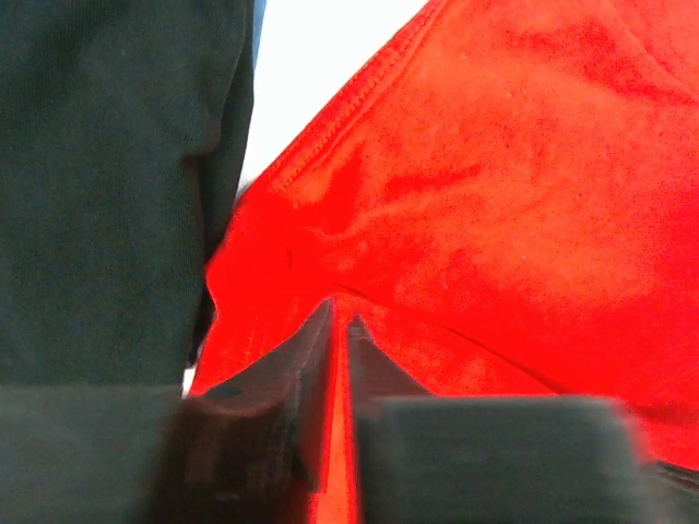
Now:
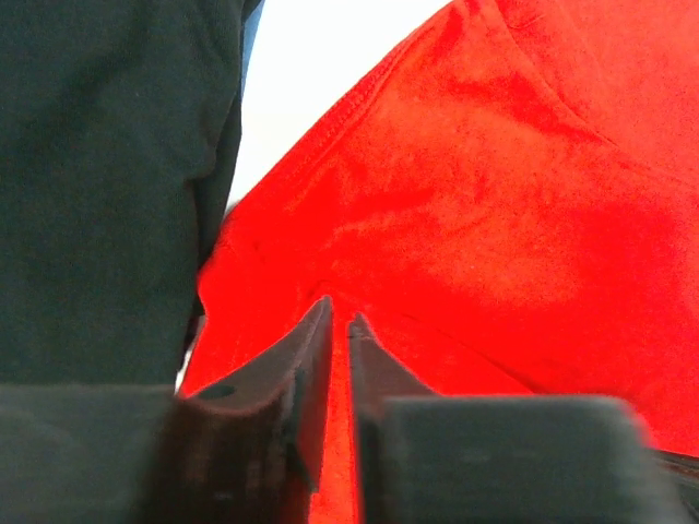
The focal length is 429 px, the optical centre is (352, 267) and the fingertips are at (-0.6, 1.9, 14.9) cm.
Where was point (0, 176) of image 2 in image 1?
out of view
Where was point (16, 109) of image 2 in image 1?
out of view
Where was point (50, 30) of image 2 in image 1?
out of view
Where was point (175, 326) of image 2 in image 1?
[179, 324]
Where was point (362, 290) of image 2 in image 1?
[392, 285]
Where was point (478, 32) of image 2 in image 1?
out of view
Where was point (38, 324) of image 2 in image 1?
[29, 321]
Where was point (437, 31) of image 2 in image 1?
out of view
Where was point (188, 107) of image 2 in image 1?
[184, 67]
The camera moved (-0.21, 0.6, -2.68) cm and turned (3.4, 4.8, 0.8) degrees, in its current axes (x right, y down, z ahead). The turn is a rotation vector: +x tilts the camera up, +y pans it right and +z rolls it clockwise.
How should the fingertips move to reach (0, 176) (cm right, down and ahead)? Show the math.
In image 1: out of view, so can't triangulate
Estimated depth ≈ 14.1 cm
Right of the camera = (x - centre x) * depth / focal length = (0 - 352) * 14.1 / 429 = -11.6 cm
Down from the camera = (y - centre y) * depth / focal length = (176 - 267) * 14.1 / 429 = -3.0 cm
From the fingertips = (right, down, depth) - fingertips = (-11.6, -3.0, 14.1) - (-0.6, 1.9, 14.9) = (-11.0, -4.9, -0.8) cm
Between the fingers? no
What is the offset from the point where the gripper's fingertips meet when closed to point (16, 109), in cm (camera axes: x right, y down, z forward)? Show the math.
In image 1: out of view, so can't triangulate
Estimated depth ≈ 13.6 cm
Right of the camera ≈ -10.8 cm
Down from the camera ≈ -5.1 cm
From the fingertips = (right, down, depth) - fingertips = (-10.8, -5.1, 13.6) - (-0.6, 1.9, 14.9) = (-10.2, -7.0, -1.3) cm
Between the fingers? no
